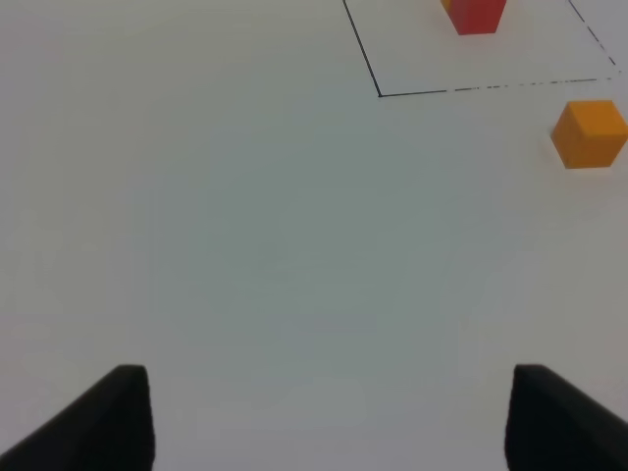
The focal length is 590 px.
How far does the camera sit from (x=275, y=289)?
1.257 feet

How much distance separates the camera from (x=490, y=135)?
488 mm

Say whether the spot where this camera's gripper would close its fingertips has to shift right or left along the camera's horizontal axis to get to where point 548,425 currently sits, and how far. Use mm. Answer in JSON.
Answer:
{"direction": "right", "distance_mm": 37}

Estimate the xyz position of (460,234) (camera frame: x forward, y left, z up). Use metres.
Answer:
(0.422, -0.100, 0.004)

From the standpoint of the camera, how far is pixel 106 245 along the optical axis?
0.397 meters

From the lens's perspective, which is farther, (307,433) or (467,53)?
(467,53)

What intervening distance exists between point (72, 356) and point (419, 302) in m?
0.212

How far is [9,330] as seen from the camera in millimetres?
355

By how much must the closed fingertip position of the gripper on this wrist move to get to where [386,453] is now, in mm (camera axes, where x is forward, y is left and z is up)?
(199, -32, -85)

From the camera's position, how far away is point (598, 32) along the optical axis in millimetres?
586

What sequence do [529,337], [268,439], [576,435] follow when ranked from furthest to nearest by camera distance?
[529,337]
[268,439]
[576,435]

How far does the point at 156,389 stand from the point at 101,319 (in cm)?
5.9

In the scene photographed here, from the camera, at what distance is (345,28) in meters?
0.567

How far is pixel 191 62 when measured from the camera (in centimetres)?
52.2

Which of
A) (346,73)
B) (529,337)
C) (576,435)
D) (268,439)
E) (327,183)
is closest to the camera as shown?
(576,435)

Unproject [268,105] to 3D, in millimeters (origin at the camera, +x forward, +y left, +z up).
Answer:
(495, 42, 111)

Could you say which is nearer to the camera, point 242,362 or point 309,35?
point 242,362

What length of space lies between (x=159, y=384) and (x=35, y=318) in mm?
89

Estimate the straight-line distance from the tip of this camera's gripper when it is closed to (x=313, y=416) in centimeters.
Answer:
22.1

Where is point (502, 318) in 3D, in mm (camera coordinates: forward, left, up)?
(380, -117, -50)

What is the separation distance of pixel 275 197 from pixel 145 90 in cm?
15.8

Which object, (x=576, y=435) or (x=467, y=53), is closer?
(x=576, y=435)

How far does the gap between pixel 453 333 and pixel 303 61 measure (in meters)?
0.288

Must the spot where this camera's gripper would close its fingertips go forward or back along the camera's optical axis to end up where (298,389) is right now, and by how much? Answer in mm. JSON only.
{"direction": "forward", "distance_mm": 219}

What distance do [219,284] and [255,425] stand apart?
0.097 m

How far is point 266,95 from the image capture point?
0.503m

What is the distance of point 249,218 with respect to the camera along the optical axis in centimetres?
41.9
